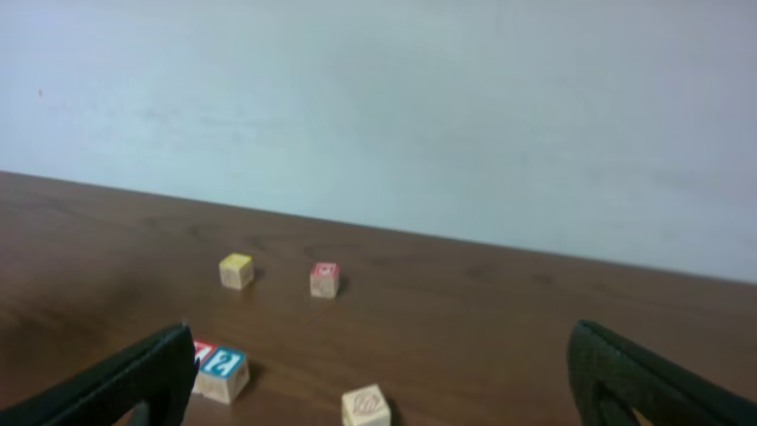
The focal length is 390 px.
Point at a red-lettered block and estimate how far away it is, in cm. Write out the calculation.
Pixel: (324, 273)
Endpoints: (324, 263), (324, 296)
Apparent size = 296 - 263 = 33 px
Actual size ≈ 4.0 cm
Distance from the camera = focal length * actual size / apparent size = 390 * 4.0 / 33 = 47.3 cm
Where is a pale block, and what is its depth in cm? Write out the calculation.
Pixel: (361, 408)
Endpoints: (342, 405), (387, 405)
Apparent size = 387 - 342 = 45 px
Actual size ≈ 3.5 cm
Distance from the camera = focal length * actual size / apparent size = 390 * 3.5 / 45 = 30.3 cm
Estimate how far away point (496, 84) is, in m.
0.54
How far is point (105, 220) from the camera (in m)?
0.64
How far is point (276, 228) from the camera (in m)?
0.63
